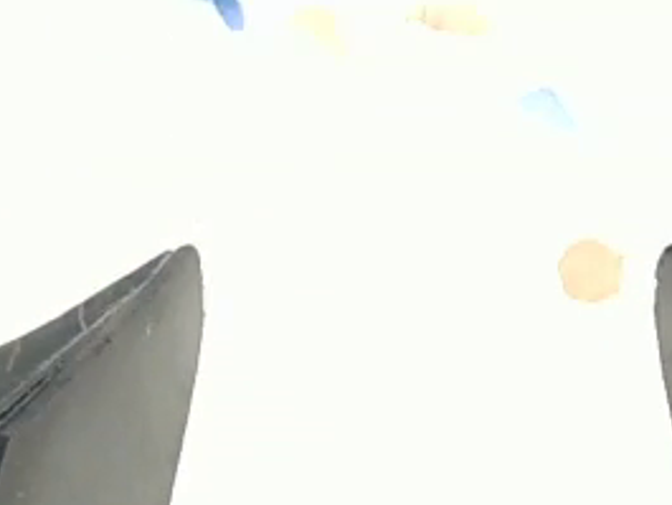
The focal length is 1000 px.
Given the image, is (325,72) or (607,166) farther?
(325,72)

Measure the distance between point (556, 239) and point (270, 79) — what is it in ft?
0.223

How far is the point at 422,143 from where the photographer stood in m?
0.198

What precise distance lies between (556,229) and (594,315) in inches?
0.77

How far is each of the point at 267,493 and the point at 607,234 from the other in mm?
125

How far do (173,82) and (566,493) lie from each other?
125mm

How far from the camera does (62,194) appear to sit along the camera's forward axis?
0.255 metres

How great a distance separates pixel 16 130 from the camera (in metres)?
0.253

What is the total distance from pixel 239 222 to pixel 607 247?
85mm

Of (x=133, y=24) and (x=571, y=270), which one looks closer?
(x=571, y=270)

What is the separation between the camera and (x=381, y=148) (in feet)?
0.667

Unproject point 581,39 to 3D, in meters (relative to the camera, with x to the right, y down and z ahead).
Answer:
(0.044, -0.038, 0.172)

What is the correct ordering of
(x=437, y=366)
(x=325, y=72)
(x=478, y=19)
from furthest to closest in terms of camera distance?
1. (x=437, y=366)
2. (x=325, y=72)
3. (x=478, y=19)

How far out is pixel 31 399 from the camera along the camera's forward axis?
0.308ft

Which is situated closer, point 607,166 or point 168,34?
point 607,166

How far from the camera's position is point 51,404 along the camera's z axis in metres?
0.096

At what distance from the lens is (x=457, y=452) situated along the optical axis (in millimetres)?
231

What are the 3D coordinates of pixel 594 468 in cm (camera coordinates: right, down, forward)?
(5.6, 4.6, 21.4)

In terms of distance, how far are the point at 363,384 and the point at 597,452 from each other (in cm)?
5.5

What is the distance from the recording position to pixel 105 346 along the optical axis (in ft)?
0.360

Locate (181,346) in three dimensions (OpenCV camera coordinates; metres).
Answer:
(-0.021, 0.013, 0.141)

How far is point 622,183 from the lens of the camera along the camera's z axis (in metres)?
0.181

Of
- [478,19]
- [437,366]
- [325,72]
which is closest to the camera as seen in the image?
[478,19]
